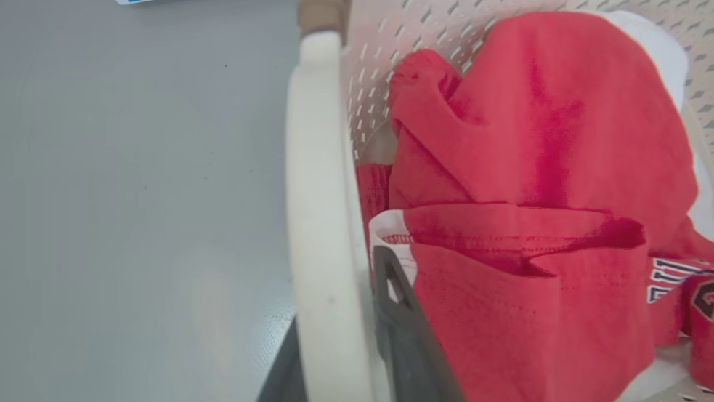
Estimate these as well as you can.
Camera distance of the spot at pixel <489, 54>? Roughly is fine. Write numbers in words. -> six inches
Okay, the spot at pixel <527, 264> versus the spot at pixel <529, 57>: which one's closer to the camera? -> the spot at pixel <527, 264>
In this picture, how far from the camera is the spot at pixel <462, 276>? Roughly is fine. Write numbers in words. -> five inches
